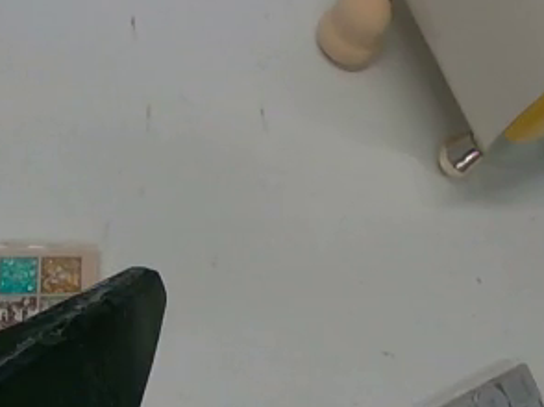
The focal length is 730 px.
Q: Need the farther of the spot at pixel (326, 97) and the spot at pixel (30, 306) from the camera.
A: The spot at pixel (326, 97)
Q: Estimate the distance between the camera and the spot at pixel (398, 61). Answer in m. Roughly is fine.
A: Around 0.47m
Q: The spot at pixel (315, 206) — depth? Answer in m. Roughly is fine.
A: Around 0.41m
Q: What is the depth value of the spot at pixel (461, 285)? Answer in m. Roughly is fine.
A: Around 0.42m
